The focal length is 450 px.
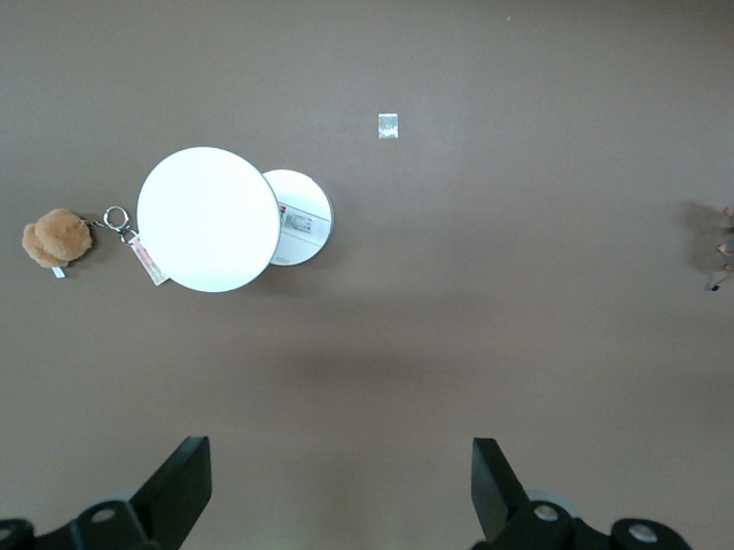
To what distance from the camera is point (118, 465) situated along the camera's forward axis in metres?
0.634

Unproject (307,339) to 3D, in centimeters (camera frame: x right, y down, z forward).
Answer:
(-8.5, 8.1, 60.4)

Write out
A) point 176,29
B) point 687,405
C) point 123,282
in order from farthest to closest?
1. point 687,405
2. point 123,282
3. point 176,29

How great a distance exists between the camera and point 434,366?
2.009 feet

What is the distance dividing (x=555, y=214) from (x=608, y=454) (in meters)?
0.358

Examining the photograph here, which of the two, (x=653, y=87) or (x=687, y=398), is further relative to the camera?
(x=687, y=398)

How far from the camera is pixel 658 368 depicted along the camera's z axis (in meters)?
0.617

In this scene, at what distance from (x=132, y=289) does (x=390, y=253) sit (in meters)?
0.347

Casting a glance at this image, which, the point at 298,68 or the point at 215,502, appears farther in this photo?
the point at 215,502

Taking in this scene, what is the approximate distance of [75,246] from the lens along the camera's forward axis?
0.551 meters

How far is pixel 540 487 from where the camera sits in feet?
2.121

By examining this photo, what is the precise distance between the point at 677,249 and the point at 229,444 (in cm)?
67.0

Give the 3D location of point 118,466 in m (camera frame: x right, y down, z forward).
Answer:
(-0.363, 0.270, 0.635)

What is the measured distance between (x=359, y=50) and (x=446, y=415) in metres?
0.494

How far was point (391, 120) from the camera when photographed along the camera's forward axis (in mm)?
556

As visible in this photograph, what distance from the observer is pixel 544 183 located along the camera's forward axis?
0.572m

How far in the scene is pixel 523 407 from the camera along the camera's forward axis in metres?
0.624
